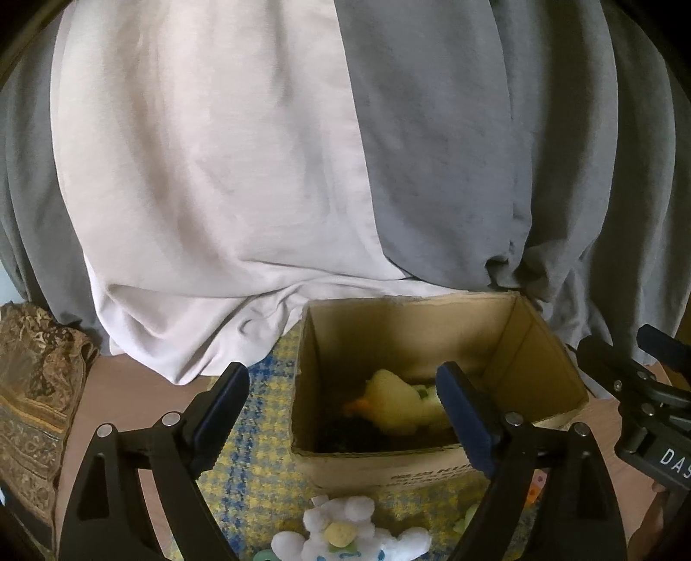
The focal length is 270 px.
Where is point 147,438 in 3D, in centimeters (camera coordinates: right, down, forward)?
(-6.2, 4.5, 5.7)

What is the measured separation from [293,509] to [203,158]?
0.40 m

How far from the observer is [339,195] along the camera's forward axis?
32.2cm

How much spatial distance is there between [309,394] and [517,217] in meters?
0.34

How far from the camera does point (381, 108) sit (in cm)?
24.9

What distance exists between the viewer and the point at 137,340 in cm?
27.8

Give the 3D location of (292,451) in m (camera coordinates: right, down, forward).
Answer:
(-0.031, 0.094, 0.137)

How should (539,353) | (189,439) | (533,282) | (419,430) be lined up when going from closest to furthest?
(189,439)
(539,353)
(419,430)
(533,282)

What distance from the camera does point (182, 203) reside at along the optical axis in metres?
0.25

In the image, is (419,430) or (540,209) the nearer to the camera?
(419,430)

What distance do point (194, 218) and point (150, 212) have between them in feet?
0.22

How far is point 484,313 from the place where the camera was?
255mm

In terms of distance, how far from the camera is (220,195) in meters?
0.27

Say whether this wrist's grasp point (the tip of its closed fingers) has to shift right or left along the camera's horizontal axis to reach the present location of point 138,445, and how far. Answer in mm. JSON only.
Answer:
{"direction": "left", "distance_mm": 65}

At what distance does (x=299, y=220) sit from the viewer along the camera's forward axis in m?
0.29

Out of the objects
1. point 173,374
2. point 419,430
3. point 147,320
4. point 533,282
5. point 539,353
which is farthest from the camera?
point 533,282

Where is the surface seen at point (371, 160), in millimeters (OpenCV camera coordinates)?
(35, -170, 310)

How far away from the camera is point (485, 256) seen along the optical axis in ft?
1.03

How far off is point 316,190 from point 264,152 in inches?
2.91

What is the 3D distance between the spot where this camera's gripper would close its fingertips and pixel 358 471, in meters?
0.08

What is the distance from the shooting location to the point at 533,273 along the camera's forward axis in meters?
0.34

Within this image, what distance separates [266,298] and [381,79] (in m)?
0.34

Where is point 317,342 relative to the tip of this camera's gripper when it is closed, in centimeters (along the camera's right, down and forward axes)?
(-2.7, 1.6, 14.4)

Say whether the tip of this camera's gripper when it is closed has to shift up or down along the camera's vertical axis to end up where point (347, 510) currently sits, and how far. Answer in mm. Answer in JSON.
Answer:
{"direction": "down", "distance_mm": 146}

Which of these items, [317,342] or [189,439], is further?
[317,342]

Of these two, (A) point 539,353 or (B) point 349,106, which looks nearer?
(A) point 539,353

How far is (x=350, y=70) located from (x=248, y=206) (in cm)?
20.5
